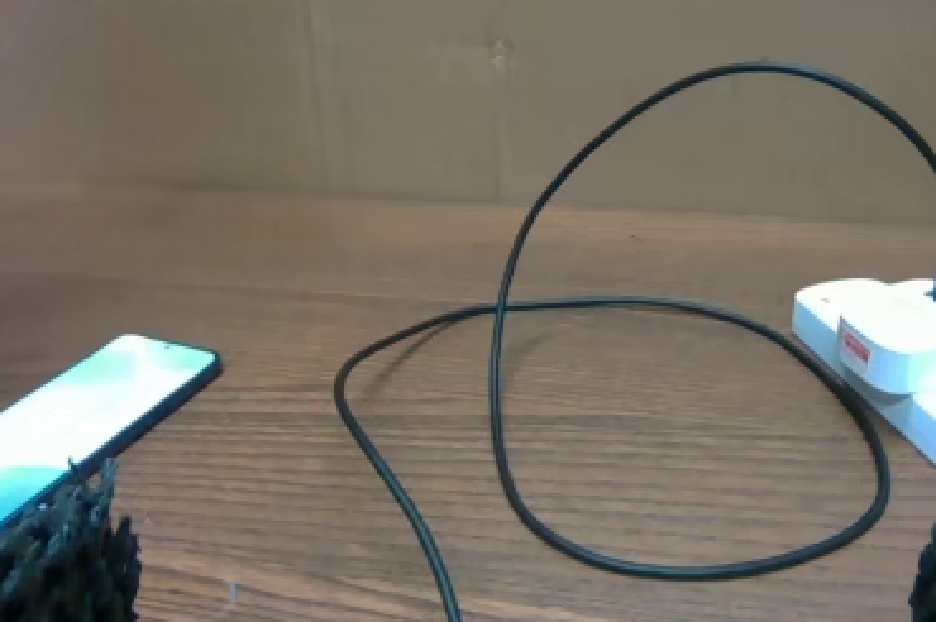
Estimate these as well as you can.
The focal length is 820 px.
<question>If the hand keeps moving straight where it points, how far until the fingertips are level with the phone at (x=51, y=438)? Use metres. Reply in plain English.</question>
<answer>The phone at (x=51, y=438) is 0.243 metres ahead.</answer>
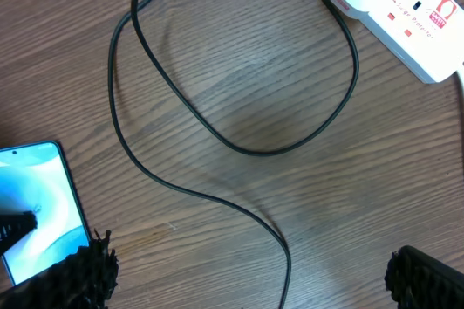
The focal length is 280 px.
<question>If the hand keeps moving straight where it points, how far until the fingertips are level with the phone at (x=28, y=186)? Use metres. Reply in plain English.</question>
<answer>The phone at (x=28, y=186) is 0.197 metres ahead.</answer>
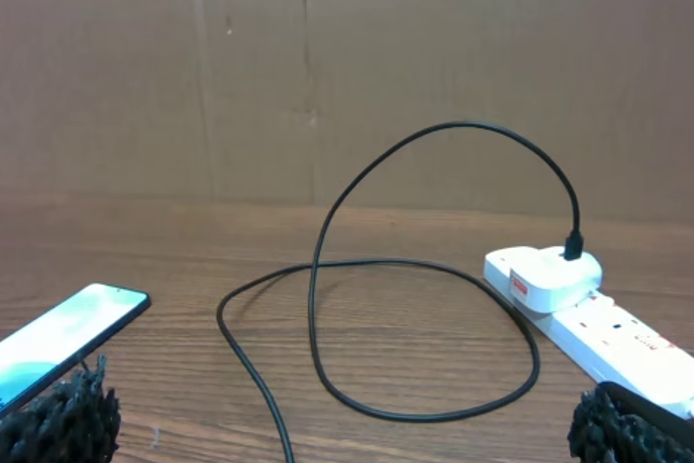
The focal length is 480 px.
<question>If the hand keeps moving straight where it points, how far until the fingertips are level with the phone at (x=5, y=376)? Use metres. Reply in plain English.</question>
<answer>The phone at (x=5, y=376) is 0.202 metres ahead.</answer>
